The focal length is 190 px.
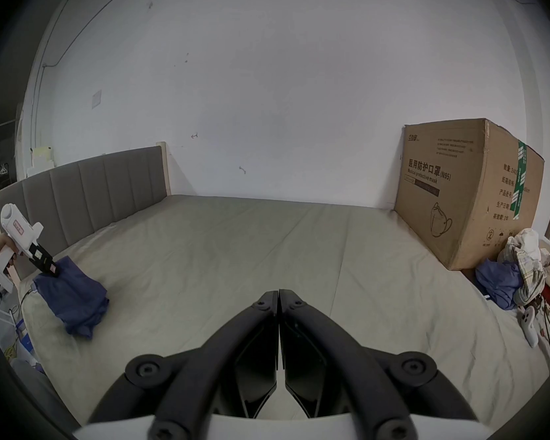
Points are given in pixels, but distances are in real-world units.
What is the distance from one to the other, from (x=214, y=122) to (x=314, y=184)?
2.334ft

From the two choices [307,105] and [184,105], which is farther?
[184,105]

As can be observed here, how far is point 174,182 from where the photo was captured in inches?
47.91

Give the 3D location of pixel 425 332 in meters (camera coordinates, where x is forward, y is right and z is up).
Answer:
(0.262, 0.314, -0.245)

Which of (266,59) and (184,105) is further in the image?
(184,105)

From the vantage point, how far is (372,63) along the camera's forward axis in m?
0.69

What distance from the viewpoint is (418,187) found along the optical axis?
27.27 inches

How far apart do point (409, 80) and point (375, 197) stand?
0.75m

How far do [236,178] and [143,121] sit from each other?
92.1cm

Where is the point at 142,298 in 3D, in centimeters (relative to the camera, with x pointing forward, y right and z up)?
(36.1, -32.4, -19.6)

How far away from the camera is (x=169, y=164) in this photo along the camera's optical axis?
1170 millimetres

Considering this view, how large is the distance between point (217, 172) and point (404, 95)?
48.03 inches

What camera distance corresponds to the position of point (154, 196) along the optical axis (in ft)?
3.52

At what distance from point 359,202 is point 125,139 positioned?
1.88m

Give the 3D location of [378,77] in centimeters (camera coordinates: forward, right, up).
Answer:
(71.2, 55.8, 77.0)

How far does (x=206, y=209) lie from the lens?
3.043 feet

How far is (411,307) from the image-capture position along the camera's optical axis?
335 mm

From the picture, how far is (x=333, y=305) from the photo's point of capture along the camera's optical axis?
37.7 cm

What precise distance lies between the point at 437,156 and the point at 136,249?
3.918 ft

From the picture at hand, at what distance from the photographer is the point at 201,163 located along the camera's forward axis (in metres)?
1.12
